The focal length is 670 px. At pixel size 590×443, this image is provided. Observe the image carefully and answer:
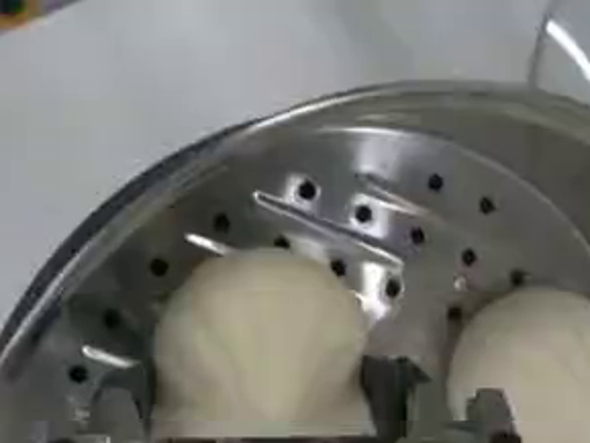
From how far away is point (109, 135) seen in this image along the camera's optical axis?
376 mm

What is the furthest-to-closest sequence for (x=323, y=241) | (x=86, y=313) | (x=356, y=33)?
(x=356, y=33) > (x=323, y=241) > (x=86, y=313)

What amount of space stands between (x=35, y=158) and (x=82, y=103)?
0.041 meters

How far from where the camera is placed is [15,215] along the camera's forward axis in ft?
1.183

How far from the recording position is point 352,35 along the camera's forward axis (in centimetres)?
42.3

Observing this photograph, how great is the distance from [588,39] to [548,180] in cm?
24.8

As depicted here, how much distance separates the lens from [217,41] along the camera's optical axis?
0.396 metres

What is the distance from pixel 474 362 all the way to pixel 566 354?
0.105 feet

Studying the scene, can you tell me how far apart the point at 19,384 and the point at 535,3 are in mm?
408

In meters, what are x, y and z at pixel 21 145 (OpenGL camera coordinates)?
(-0.154, 0.042, -0.361)

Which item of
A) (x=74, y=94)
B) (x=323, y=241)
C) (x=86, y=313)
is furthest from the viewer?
(x=74, y=94)

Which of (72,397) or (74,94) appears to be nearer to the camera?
(72,397)

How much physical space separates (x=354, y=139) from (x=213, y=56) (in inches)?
6.58

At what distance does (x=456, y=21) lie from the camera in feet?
1.463

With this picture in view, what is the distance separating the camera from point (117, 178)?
1.237 feet

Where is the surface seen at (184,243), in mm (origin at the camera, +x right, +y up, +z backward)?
(-41, -8, -241)

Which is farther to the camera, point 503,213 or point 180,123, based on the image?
point 180,123

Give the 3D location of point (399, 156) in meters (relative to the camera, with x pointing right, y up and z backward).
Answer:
(0.040, 0.026, -0.267)

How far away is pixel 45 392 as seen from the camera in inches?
8.89

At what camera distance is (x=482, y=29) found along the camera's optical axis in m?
0.452

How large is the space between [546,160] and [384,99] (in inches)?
3.91

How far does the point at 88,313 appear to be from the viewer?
23.0cm

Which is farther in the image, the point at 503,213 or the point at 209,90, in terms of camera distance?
the point at 209,90
